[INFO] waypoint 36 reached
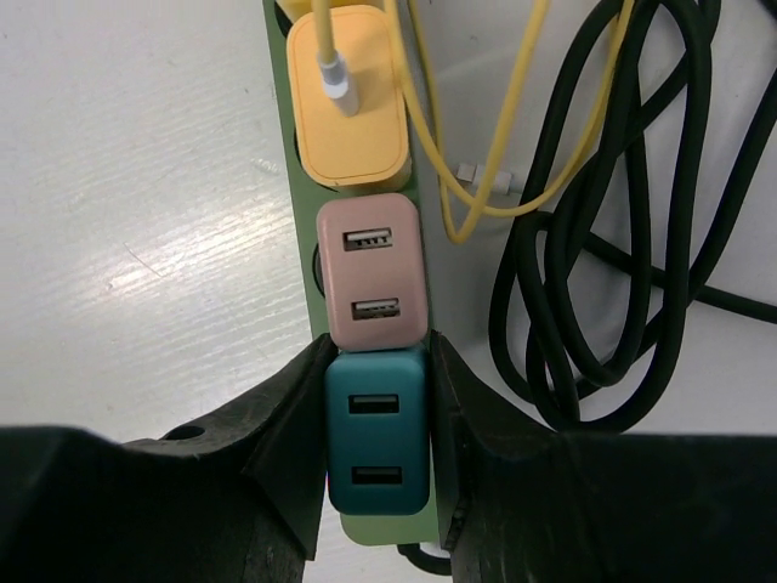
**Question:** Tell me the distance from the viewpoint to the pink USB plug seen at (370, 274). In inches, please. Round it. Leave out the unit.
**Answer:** 5

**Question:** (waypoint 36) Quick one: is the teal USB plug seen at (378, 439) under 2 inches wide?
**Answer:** Yep.

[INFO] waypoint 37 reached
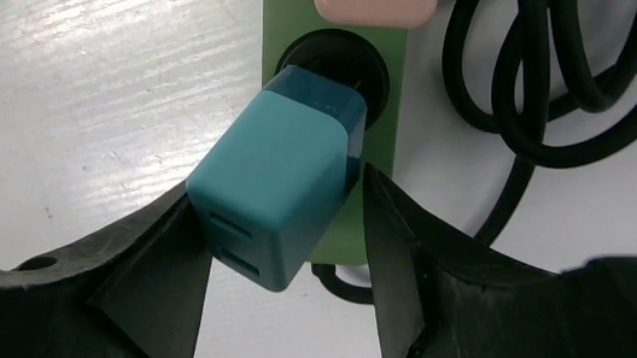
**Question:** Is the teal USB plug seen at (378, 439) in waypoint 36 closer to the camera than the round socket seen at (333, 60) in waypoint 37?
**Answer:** Yep.

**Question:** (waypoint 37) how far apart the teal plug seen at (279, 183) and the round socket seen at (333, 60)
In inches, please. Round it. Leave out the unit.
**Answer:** 2

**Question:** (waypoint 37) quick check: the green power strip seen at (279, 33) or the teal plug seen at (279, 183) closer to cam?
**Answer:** teal plug

